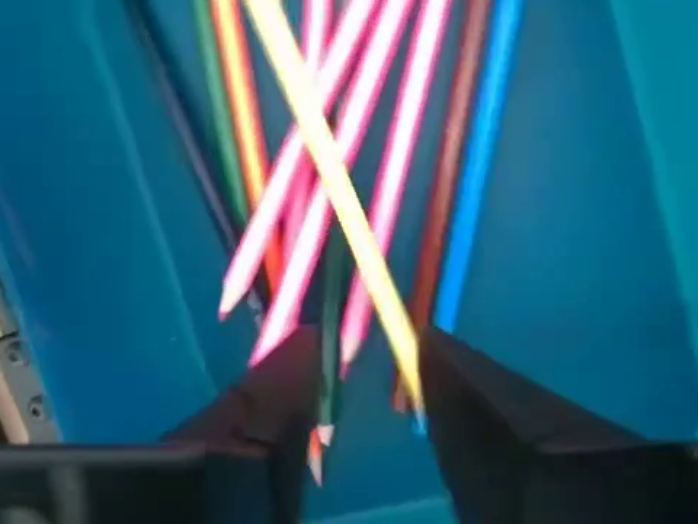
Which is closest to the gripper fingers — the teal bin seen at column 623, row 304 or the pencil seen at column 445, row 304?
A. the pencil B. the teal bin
A. the pencil
